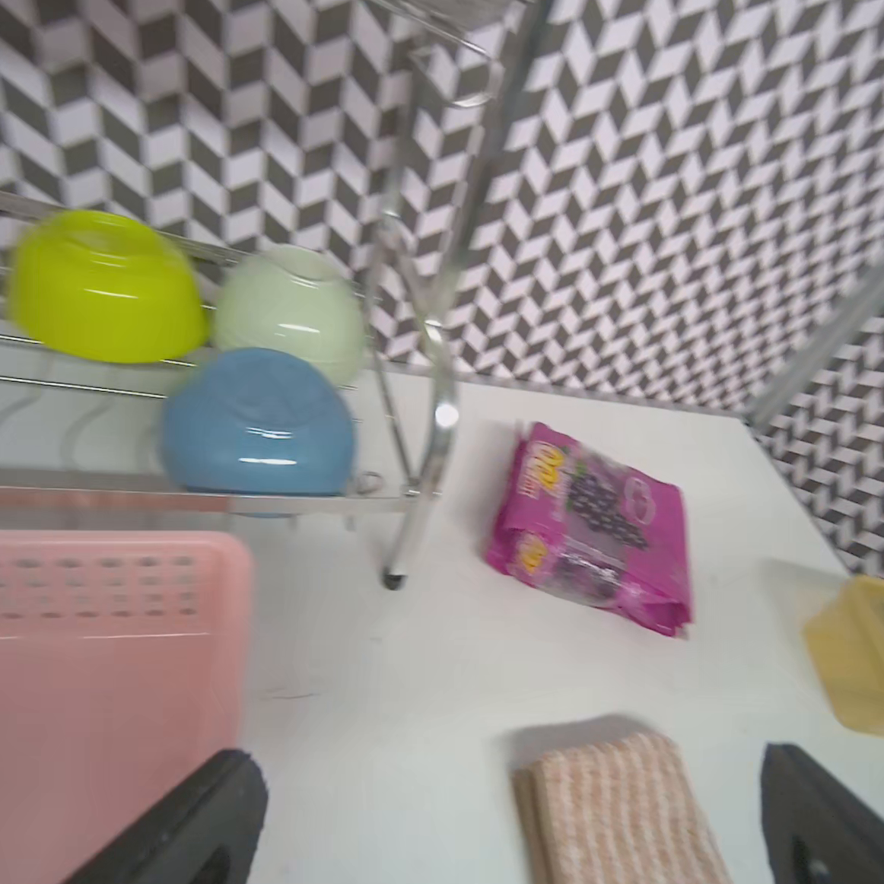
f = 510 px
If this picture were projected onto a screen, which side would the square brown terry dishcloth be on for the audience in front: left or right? right
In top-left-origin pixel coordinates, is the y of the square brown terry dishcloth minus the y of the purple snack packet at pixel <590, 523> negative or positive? positive
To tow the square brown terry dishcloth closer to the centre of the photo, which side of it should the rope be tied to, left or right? left
